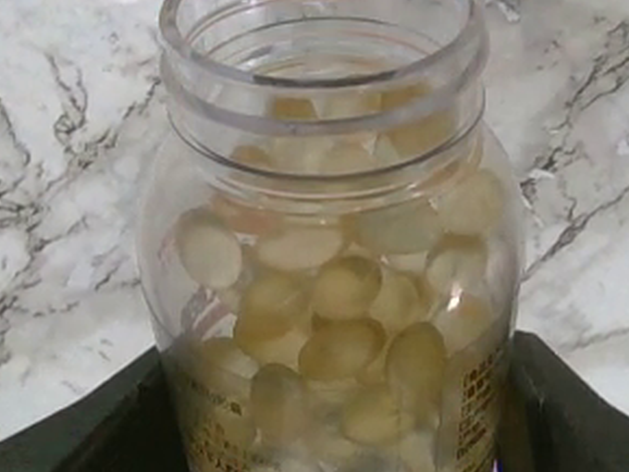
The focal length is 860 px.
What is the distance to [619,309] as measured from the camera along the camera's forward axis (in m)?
0.25

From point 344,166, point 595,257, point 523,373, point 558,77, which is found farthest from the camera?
point 595,257

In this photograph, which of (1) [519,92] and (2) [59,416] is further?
(1) [519,92]

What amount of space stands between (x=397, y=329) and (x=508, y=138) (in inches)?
5.46

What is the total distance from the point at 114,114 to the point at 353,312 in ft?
0.55

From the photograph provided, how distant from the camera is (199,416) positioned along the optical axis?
0.375ft

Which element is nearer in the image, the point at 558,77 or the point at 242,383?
the point at 242,383

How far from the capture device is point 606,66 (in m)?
0.21

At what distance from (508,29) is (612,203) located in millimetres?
58

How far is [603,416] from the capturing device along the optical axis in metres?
0.10

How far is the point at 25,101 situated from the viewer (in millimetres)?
249

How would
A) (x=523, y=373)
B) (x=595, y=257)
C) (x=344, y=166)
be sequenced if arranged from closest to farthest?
(x=344, y=166) < (x=523, y=373) < (x=595, y=257)

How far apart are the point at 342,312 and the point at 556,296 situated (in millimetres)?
169

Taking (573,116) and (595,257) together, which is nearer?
(573,116)

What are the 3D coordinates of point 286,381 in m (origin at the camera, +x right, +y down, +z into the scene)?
(-0.003, 0.017, 0.102)

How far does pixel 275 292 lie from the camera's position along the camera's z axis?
9.6 cm

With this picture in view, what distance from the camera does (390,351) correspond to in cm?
10.0

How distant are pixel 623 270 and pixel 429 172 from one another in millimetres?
167

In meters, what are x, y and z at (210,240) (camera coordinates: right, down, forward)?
(-0.011, 0.000, 0.097)

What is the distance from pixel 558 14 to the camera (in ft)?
0.67

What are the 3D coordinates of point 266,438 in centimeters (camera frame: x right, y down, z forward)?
(-0.6, 2.5, 10.8)

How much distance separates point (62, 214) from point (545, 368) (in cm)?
18.8

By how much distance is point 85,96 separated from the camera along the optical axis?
24.4 cm
